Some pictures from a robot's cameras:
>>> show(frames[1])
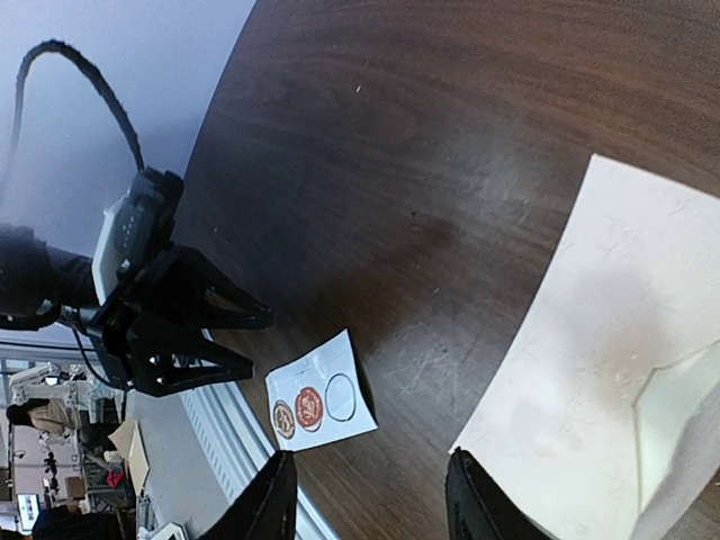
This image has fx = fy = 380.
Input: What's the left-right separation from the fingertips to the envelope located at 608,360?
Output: Estimate: 0.099 meters right.
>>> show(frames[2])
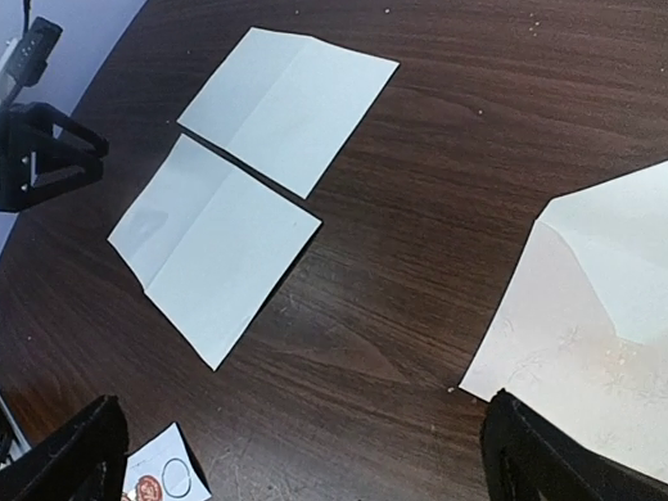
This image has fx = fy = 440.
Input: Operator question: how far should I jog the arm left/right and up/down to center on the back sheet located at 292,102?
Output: Adjust 0.008 meters left and 0.008 meters up.
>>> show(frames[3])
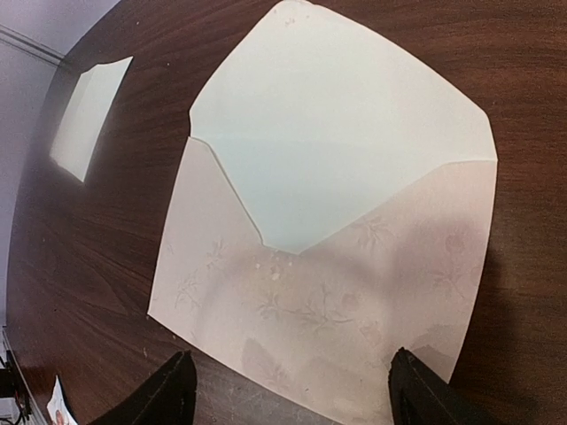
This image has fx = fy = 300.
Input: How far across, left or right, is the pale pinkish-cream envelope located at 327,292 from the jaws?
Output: Estimate: 0.014 meters right.
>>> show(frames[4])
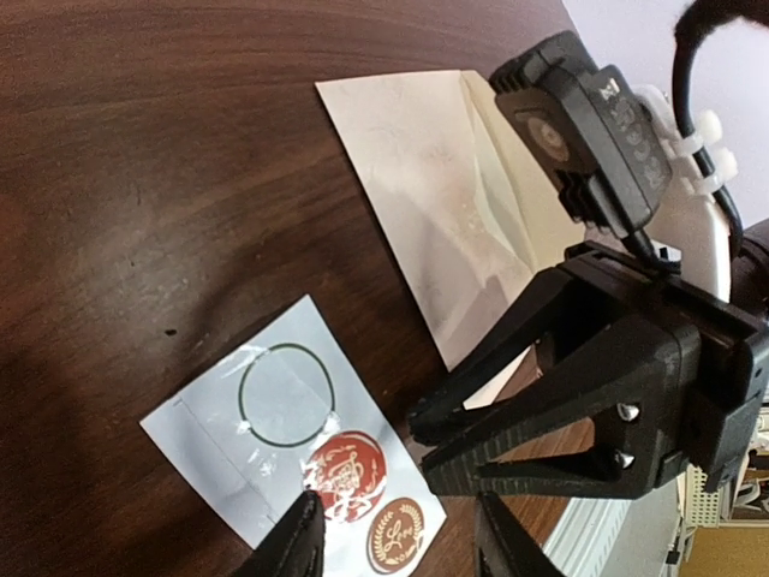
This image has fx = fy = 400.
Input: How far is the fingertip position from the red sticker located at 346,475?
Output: 0.042 meters in a straight line.
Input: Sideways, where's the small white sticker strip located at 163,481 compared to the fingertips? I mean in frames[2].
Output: It comes to 0.107 meters left.
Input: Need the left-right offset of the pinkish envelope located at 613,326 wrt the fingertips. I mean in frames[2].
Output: Best guess: 0.176 meters right.
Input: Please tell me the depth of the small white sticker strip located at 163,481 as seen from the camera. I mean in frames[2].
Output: Somewhere near 0.281 meters.
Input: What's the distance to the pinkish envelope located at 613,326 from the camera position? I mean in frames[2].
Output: Maybe 0.193 meters.
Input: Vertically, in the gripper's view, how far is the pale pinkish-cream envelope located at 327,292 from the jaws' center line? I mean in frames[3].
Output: That's 0.012 meters up, gripper frame.
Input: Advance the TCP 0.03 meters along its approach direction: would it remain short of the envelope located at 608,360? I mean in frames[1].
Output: Yes
